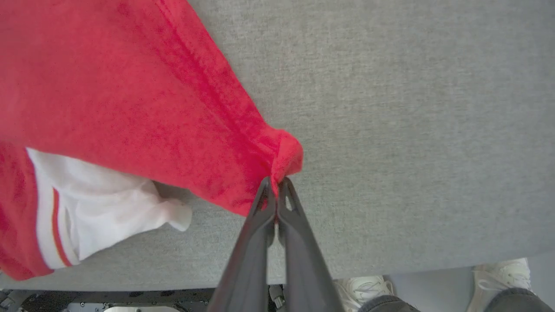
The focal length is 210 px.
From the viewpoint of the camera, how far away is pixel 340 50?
0.12 meters

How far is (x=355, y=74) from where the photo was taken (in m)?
0.12

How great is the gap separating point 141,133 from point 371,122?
0.419 feet

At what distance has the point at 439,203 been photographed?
0.13 metres

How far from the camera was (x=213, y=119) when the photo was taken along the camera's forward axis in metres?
0.12

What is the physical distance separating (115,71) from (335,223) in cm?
15.1

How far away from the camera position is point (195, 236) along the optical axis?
5.31 inches

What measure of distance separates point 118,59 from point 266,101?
8.0cm

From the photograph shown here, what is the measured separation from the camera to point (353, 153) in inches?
5.05

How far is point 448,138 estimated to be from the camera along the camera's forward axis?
5.05 inches

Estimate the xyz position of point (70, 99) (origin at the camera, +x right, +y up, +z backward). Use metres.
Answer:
(-0.109, 0.029, -0.110)

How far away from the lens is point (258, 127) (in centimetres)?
12.3

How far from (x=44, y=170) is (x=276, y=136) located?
0.13 meters

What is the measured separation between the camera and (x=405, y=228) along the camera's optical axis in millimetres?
135

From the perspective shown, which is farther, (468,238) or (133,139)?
(468,238)

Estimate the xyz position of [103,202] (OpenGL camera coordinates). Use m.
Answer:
(-0.091, -0.025, -0.111)

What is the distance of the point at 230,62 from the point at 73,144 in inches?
3.64

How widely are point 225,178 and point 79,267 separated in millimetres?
126

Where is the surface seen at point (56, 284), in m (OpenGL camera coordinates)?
(-0.157, -0.093, -0.144)

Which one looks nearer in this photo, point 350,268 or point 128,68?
point 128,68
